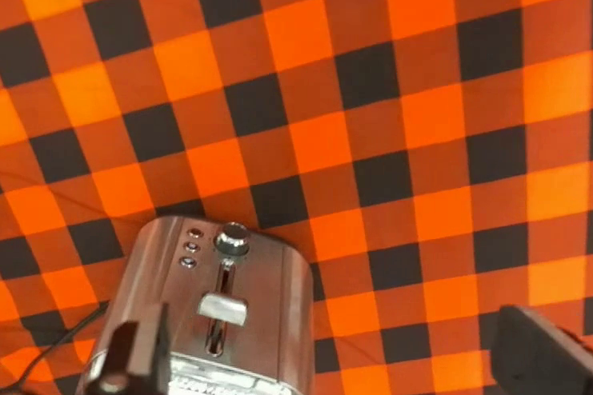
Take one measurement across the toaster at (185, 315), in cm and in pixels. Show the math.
Real span ≈ 13.5 cm
Edges: (116, 293), (312, 357)
Apparent span = √((312 − 116)² + (357 − 293)²) = 206 px
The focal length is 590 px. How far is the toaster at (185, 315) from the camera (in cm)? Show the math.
Depth = focal length × real span ÷ apparent span = 590 × 13.5 ÷ 206 = 38.7 cm
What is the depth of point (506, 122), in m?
0.41
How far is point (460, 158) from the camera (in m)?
0.43
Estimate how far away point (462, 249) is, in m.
0.46
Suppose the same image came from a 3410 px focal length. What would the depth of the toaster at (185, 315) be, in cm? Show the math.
Depth = focal length × real span ÷ apparent span = 3410 × 13.5 ÷ 206 = 223.5 cm
